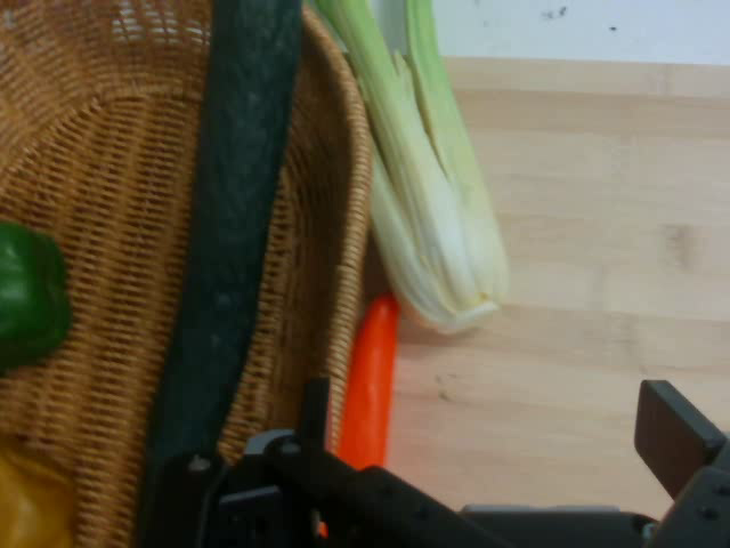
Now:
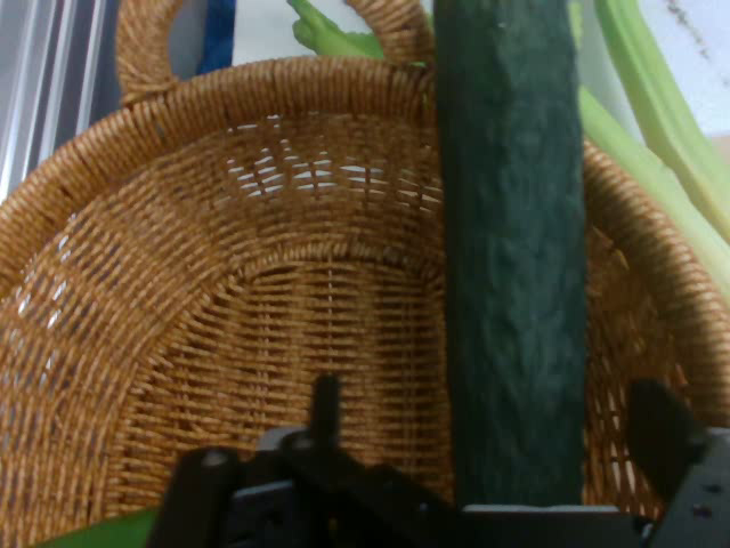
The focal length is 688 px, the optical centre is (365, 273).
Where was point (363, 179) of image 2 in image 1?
[200, 40]
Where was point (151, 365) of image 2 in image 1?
[25, 153]
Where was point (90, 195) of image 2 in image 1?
out of view
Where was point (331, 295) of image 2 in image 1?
[164, 122]
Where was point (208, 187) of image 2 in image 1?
[83, 25]
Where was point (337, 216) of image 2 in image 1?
[179, 66]
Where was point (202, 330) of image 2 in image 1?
[66, 133]
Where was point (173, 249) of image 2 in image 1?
[54, 70]
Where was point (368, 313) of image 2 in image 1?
[188, 138]
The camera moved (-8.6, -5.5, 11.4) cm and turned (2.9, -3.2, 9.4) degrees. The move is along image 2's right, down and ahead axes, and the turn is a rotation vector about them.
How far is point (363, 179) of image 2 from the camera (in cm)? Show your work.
Match in image 1: (200, 40)
Lens distortion: small
With the camera's turn undone = (200, 40) rotated by (-2.9, 3.2, -9.4) degrees = (210, 107)
Disparity in x = 210 - 363 = -153 px
Pixels from centre = 210 - 365 = -155 px
Depth = (focal length * move right - pixels from centre * move ahead) / disparity = (688 * (-8.6) - (-155) * 11.4) / (-153) = (-5916.8 - (-1767)) / (-153) = -4149.8 / (-153) = 27.1 cm
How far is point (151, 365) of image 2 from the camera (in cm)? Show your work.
Match in image 1: (25, 153)
Lens distortion: small
With the camera's turn undone = (25, 153) rotated by (-2.9, 3.2, -9.4) degrees = (62, 243)
Disparity in y = 243 - 365 = -122 px
Pixels from centre = 243 - 273 = -30 px
Depth = (focal length * move down - pixels from centre * move ahead) / disparity = (688 * (-5.5) - (-30) * 11.4) / (-122) = (-3784 - (-342)) / (-122) = -3442 / (-122) = 28.2 cm
